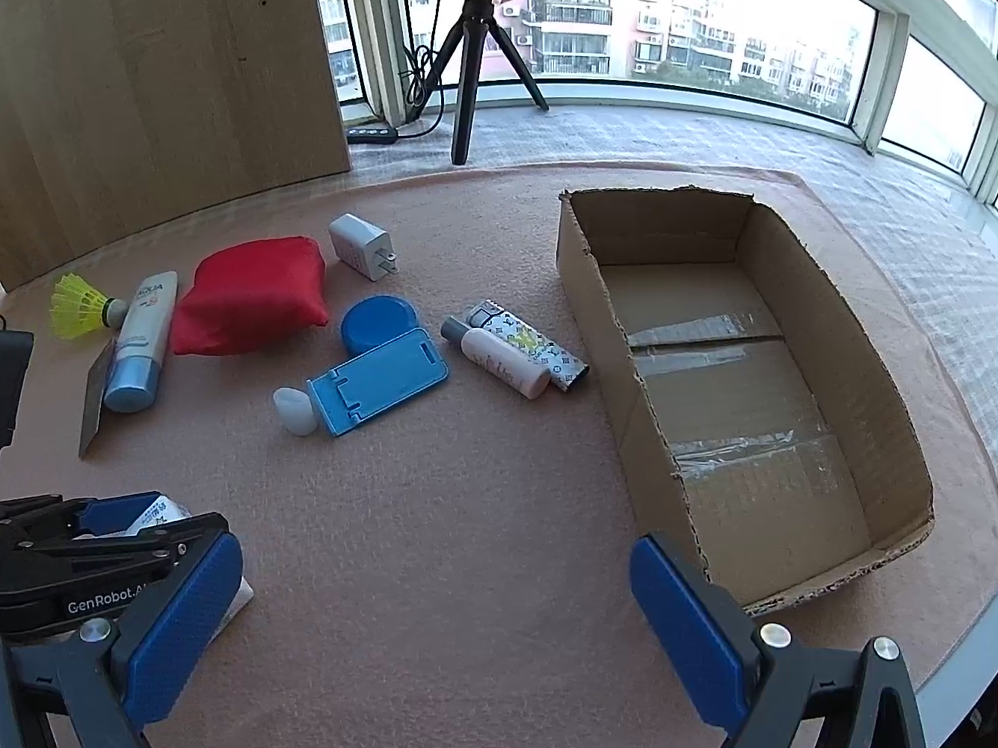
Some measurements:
far object the white cap vs the blue round tin: the blue round tin
far object the wooden board vs the phone stand: the wooden board
far object the white charger vs the red pouch: the white charger
far object the yellow shuttlecock vs the tripod: the tripod
camera depth of the sunscreen tube: 29 centimeters
